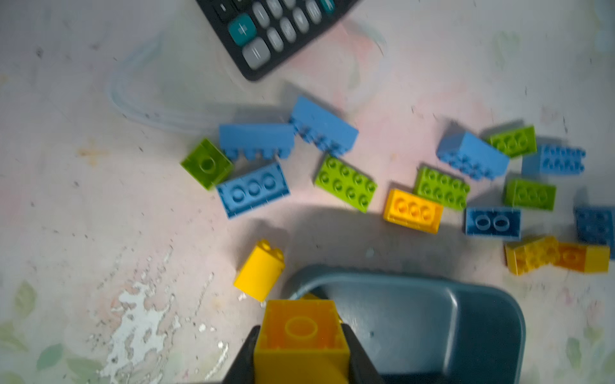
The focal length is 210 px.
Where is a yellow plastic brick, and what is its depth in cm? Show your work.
Position in the image: (302, 351)
Endpoints: (256, 341), (346, 341)
Span in pixels = 346 - 256 = 90 px
Physical span: about 3.1 cm
Depth = focal length * physical span / span in pixels = 210 * 3.1 / 90 = 7.2 cm
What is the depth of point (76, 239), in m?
0.193
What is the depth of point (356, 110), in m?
0.235
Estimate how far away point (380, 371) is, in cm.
25.5
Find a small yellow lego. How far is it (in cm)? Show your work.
Position in the image: (411, 211)
Endpoints: (409, 227), (418, 197)
Span in pixels = sqrt((418 - 409)^2 + (227 - 197)^2) = 31 px
Physical span: about 3.5 cm
Depth = focal length * physical span / span in pixels = 210 * 3.5 / 31 = 23.7 cm
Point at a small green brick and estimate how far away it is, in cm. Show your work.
Position in the image: (340, 179)
Endpoints: (320, 168), (371, 198)
Span in pixels = sqrt((371 - 320)^2 + (198 - 168)^2) = 59 px
Physical span: about 6.4 cm
Depth = focal length * physical span / span in pixels = 210 * 6.4 / 59 = 22.8 cm
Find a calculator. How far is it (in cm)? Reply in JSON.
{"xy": [263, 29], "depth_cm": 19.0}
